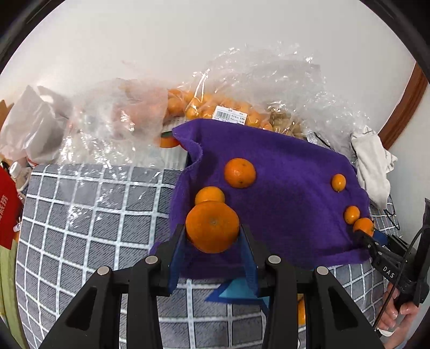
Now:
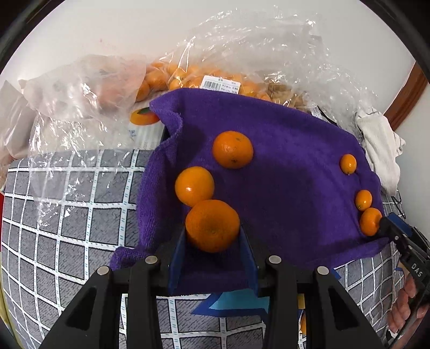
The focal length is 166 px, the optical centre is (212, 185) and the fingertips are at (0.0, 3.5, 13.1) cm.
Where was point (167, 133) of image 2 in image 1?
[189, 159]
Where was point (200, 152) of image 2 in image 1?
[215, 175]
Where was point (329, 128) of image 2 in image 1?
[321, 152]
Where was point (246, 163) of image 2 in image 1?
[250, 184]
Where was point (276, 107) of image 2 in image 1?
[276, 135]
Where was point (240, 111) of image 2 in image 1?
[246, 139]
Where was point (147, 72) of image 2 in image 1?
[167, 98]
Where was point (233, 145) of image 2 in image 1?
[240, 170]
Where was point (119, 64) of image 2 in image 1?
[144, 91]
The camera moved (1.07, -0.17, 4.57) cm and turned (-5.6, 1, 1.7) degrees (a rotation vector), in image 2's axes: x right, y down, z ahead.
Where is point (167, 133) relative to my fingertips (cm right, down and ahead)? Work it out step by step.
Match in image 1: (189, 159)
Lens distortion: too large to triangulate
Depth ≈ 15.0 cm
Right of the camera ≈ -4.3 cm
Down from the camera ≈ -5.1 cm
From the fingertips = (right, down, depth) - fingertips = (-4.3, -5.1, 15.0) - (0.0, 3.5, 13.1) = (-4.3, -8.6, 1.9) cm
Between the fingers? no
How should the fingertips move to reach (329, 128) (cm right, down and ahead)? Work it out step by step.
Match in image 1: (321, 152)
Lens distortion: too large to triangulate
Depth ≈ 21.2 cm
Right of the camera ≈ 19.4 cm
Down from the camera ≈ -9.5 cm
From the fingertips = (right, down, depth) - fingertips = (19.4, -9.5, 21.2) - (0.0, 3.5, 13.1) = (19.4, -13.0, 8.1) cm
Between the fingers? no
